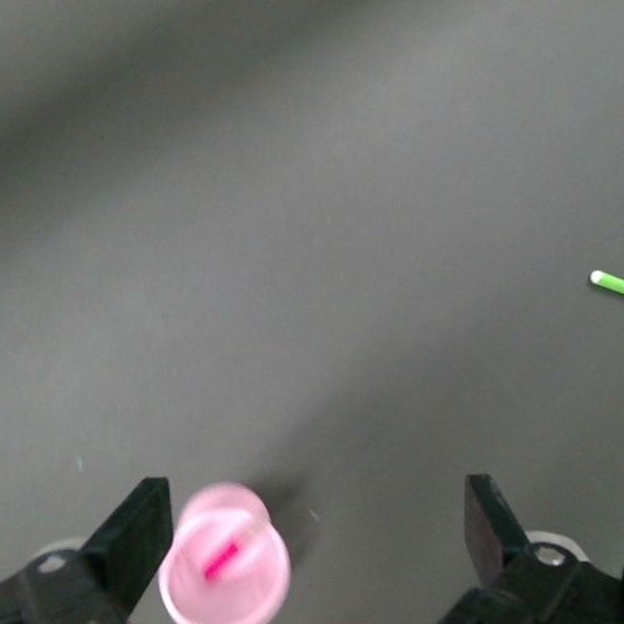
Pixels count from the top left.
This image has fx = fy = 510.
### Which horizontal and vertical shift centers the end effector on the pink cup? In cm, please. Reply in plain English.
Move 9.6 cm left and 17.1 cm down to align with the pink cup.

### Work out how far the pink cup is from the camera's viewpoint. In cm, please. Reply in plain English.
Looks like 41.7 cm.

